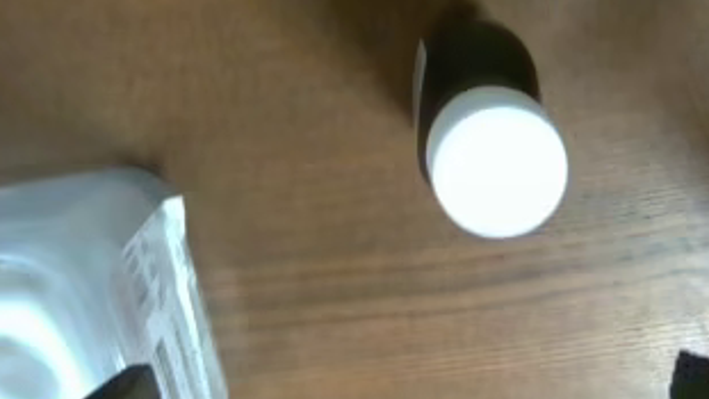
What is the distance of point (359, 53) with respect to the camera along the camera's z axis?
0.858 ft

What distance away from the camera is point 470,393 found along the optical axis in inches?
12.02

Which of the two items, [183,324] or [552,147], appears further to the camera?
[183,324]

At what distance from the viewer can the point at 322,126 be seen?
27.1 cm

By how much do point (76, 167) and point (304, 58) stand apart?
97mm

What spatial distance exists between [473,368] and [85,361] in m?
0.158

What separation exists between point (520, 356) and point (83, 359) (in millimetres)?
171

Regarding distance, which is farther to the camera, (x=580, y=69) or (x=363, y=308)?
(x=363, y=308)

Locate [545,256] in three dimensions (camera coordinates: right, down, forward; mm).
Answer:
(74, 22, 284)

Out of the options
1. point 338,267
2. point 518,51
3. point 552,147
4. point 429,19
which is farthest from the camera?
point 338,267

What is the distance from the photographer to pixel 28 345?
192mm

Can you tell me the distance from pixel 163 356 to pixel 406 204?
101 mm

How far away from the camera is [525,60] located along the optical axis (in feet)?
0.686

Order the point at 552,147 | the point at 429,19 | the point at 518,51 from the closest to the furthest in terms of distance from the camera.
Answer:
the point at 552,147 < the point at 518,51 < the point at 429,19

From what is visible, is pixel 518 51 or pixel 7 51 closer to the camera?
pixel 518 51

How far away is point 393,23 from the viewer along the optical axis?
10.13 inches

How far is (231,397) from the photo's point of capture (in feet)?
1.025

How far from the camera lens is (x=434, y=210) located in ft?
0.919

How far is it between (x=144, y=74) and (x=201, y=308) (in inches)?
3.59

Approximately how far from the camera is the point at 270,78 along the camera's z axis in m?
0.267

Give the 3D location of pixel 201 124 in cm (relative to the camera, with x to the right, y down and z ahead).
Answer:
(-5.6, -2.8, 27.4)

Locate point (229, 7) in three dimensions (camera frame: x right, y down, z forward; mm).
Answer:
(-44, -68, 259)

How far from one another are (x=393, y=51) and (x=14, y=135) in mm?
144
